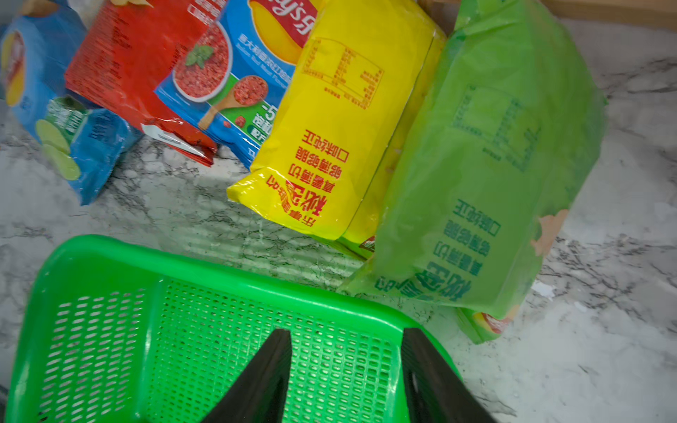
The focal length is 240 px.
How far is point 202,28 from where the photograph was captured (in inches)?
9.09

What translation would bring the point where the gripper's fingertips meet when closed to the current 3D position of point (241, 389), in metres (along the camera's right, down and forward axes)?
(-0.027, -0.006, -0.032)

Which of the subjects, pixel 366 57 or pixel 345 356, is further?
pixel 345 356

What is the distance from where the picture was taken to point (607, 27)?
0.210m

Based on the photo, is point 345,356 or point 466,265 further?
point 345,356

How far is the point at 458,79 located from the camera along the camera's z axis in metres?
0.128

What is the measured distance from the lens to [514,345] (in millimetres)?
207

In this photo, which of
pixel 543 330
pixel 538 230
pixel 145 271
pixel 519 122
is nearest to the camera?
pixel 519 122

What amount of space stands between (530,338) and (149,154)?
475mm

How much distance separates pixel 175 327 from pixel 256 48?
0.301 metres

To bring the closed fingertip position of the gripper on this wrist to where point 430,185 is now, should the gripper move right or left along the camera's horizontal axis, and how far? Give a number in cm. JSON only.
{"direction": "right", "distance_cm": 4.8}

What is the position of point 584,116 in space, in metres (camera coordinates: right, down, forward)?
(0.153, -0.055, 0.147)

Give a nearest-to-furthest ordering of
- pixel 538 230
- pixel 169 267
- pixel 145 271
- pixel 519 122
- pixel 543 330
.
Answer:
pixel 519 122
pixel 538 230
pixel 169 267
pixel 543 330
pixel 145 271

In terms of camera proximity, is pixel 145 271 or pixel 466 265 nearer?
pixel 466 265

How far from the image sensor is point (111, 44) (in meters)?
0.229

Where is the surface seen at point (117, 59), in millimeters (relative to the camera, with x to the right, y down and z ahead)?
(-218, -137, 231)

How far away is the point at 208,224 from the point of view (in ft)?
0.957

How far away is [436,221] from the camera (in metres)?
0.129

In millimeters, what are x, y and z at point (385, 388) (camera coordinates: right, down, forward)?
(43, 159, 225)

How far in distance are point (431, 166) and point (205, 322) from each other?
0.292 metres

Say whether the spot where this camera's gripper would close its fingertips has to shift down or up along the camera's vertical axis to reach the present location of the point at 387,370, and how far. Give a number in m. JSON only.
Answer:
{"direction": "down", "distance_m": 0.092}

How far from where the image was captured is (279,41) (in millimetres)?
203

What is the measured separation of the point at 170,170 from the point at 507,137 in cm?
36.5

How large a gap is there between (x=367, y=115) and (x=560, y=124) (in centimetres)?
11.3

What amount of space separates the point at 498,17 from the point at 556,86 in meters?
0.049

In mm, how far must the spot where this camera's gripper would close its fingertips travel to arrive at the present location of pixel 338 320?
56

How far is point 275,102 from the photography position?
0.205 metres
